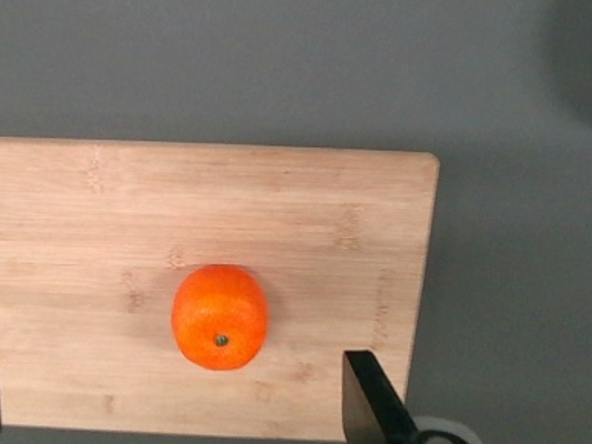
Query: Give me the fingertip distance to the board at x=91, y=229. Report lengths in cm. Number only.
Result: 28
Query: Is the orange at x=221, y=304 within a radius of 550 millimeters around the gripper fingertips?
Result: Yes.
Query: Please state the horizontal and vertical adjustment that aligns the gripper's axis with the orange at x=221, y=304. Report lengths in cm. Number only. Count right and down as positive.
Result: [2, 5]
